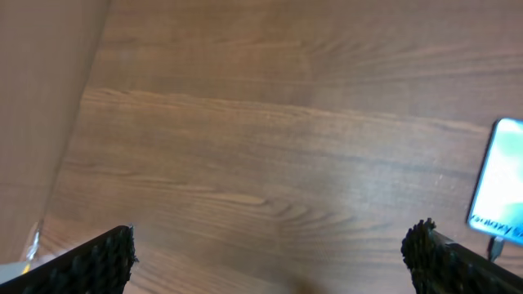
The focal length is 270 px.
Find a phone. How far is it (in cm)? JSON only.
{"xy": [496, 207], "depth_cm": 34.9}
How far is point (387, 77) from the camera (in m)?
0.42
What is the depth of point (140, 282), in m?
0.47
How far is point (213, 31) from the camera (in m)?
0.53
